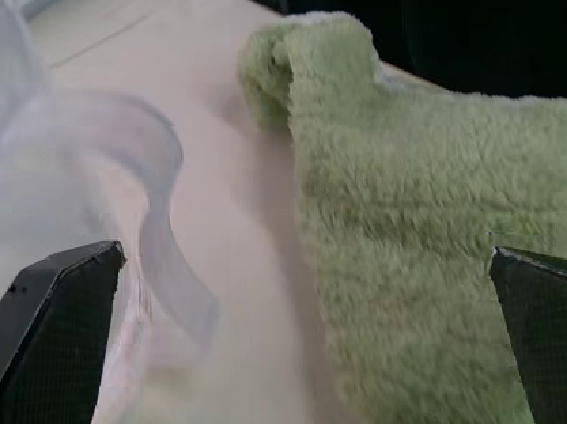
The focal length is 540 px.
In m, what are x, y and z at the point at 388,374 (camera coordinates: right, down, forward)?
(0.023, 0.036, 0.121)

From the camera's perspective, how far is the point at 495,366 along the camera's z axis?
0.114 m

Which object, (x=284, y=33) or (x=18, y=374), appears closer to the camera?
(x=18, y=374)

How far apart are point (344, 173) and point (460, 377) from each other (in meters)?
0.058

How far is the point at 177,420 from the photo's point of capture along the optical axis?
14.8 cm

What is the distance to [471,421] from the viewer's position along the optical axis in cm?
11.4

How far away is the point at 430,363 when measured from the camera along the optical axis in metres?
0.118

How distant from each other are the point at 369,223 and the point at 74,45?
23.8 centimetres

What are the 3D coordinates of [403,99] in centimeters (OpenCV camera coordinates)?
(3.7, -3.5, 17.2)

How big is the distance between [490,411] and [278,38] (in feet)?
0.444

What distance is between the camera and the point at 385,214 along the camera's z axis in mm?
137

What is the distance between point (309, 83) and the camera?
0.168 m

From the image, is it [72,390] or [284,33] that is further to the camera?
[284,33]

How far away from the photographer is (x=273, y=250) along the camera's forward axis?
0.619 ft

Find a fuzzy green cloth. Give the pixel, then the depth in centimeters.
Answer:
(446, 249), 12.9 centimeters

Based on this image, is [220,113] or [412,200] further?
[220,113]

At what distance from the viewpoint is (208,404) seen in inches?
5.93
